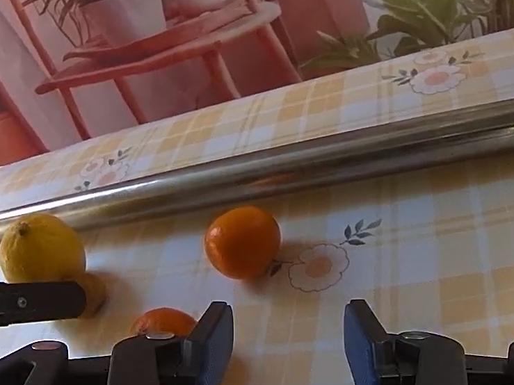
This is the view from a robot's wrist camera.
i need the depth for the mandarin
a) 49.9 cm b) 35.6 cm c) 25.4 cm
c) 25.4 cm
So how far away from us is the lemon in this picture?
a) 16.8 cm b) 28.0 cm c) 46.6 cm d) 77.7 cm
b) 28.0 cm
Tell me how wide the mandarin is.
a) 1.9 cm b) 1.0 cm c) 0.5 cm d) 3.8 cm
d) 3.8 cm
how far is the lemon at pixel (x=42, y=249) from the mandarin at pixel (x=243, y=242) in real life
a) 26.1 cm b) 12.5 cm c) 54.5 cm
b) 12.5 cm
